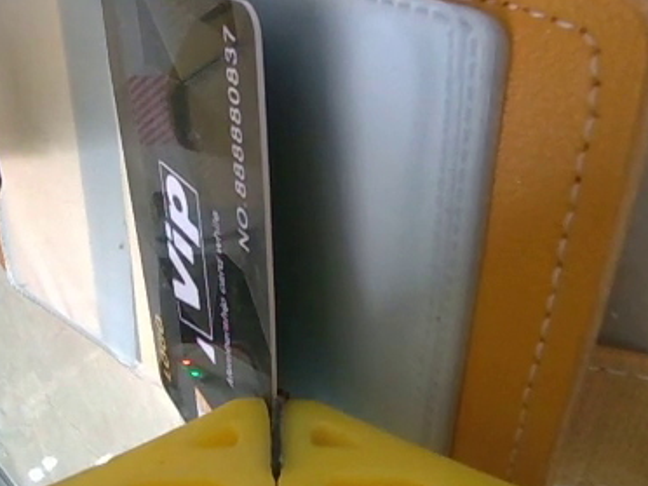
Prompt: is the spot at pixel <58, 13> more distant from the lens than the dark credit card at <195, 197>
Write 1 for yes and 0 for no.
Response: 1

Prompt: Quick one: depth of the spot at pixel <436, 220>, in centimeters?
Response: Approximately 6.7 centimeters.

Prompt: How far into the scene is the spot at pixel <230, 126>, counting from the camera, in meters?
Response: About 0.073 meters from the camera.

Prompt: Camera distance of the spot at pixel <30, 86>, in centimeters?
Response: 12.7 centimeters, roughly.

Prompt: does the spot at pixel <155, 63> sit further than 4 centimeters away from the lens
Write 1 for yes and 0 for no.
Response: 1

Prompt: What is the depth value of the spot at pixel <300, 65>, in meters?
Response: 0.072 meters from the camera.

